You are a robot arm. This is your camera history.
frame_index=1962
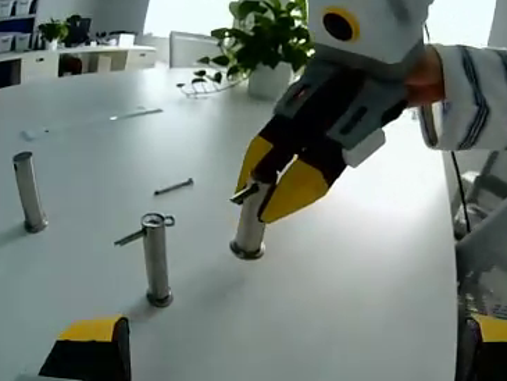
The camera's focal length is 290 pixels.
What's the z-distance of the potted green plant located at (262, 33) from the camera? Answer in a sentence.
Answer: In this image, the depth of the potted green plant located at (262, 33) is roughly 30.7 in.
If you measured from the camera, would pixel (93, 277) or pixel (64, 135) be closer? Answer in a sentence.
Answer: Comparing pixel (93, 277) with pixel (64, 135), the nearer to the camera is pixel (93, 277).
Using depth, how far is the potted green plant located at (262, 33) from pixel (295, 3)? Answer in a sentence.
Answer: A string stretched from the potted green plant located at (262, 33) to pixel (295, 3) would measure 5.6 in.
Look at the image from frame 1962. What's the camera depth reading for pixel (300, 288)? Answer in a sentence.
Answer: The distance from the camera to pixel (300, 288) is 8.4 in.
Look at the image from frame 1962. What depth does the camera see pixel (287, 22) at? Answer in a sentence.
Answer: The depth of pixel (287, 22) is 30.8 in.
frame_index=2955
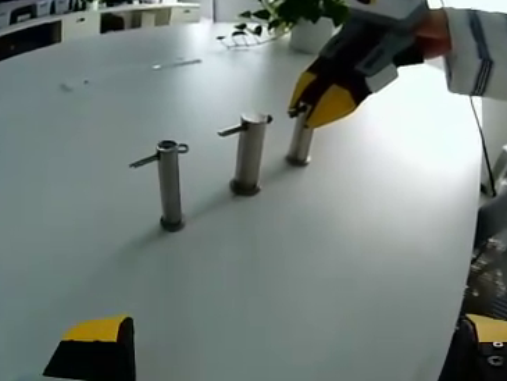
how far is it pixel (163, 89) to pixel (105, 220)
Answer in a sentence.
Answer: The Euclidean distance from pixel (163, 89) to pixel (105, 220) measures 11.1 in.
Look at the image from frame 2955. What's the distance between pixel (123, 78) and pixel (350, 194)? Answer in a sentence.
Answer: The 3D distance between pixel (123, 78) and pixel (350, 194) comes to 16.7 in.
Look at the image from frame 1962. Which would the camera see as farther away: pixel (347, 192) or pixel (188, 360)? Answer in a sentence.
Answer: Between pixel (347, 192) and pixel (188, 360), the more distant from the lens is pixel (347, 192).
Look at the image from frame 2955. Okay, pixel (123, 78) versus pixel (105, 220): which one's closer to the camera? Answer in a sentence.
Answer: Depth-wise, of pixel (123, 78) and pixel (105, 220), the nearer is pixel (105, 220).
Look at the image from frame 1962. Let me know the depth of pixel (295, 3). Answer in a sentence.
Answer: Measured from the camera, pixel (295, 3) is 30.0 in away.
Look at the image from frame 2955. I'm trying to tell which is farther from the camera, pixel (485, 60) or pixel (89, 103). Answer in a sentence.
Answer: For pixel (485, 60) versus pixel (89, 103), the deeper object is pixel (89, 103).
